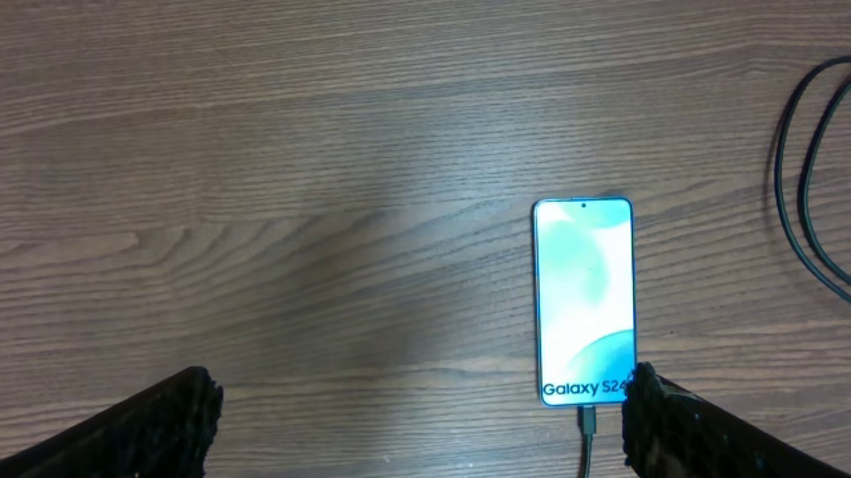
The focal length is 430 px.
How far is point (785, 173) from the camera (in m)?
0.34
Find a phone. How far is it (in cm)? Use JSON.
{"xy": [583, 225], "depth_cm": 32.5}
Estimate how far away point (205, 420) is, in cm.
9.2
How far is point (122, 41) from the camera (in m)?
0.32
